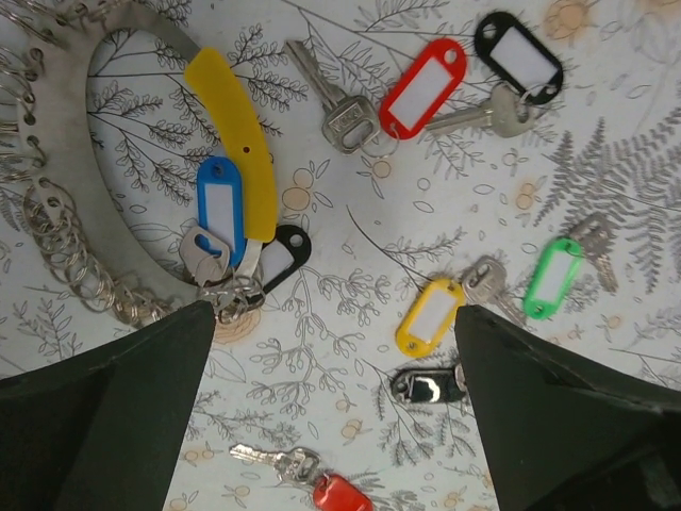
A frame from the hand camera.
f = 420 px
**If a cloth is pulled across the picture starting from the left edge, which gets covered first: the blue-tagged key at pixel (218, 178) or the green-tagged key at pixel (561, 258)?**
the blue-tagged key

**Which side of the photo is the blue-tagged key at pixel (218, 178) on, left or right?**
left

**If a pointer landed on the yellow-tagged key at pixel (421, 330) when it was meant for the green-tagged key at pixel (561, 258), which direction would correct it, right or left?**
right

